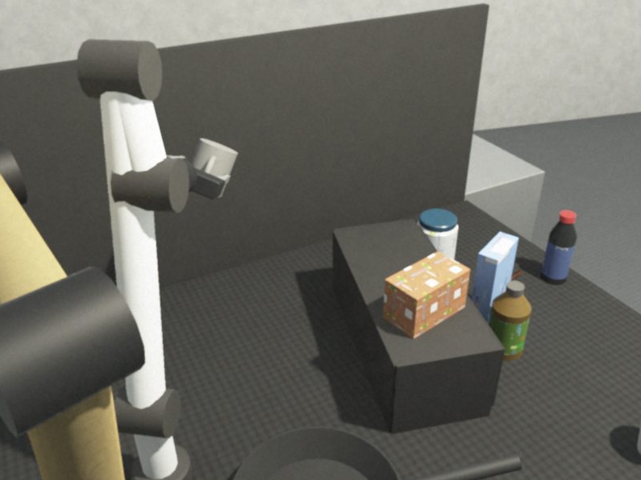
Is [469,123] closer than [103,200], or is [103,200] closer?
[103,200]

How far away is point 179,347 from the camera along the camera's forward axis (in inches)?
45.90

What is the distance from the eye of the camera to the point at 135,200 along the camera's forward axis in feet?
2.344

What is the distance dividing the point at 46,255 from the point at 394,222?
83.8 cm

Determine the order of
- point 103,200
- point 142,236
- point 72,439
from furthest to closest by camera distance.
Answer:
1. point 103,200
2. point 142,236
3. point 72,439

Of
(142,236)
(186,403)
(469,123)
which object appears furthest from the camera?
(469,123)

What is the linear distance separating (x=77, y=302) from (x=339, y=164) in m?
1.043

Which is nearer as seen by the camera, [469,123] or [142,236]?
[142,236]

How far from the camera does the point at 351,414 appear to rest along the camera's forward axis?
3.357 ft

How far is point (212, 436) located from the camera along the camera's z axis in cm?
98.9

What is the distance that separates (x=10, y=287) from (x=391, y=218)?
1.193 metres

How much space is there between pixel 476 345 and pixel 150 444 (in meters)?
0.496

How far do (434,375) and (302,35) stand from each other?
705 millimetres

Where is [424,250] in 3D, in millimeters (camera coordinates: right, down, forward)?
(197, 21, 1172)

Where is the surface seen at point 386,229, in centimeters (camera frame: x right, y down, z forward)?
(13.2, -2.0, 123.8)

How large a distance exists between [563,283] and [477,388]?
46.3cm

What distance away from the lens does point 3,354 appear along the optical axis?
382 mm

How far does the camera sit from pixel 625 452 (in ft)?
3.128

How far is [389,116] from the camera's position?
141.7 centimetres

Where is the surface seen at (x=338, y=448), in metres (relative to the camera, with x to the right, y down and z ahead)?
(0.027, 0.318, 0.939)

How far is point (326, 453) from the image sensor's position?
943 mm

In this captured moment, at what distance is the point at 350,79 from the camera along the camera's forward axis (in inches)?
52.06
